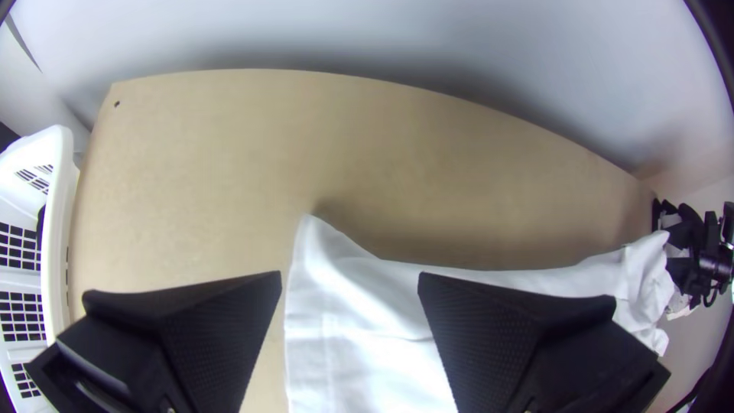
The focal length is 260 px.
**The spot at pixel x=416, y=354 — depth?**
about 0.155 m

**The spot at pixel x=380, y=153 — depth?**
about 0.184 m

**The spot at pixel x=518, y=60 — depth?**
about 0.261 m

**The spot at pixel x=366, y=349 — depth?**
about 0.152 m

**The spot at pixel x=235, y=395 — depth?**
about 0.069 m

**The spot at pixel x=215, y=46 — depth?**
about 0.258 m

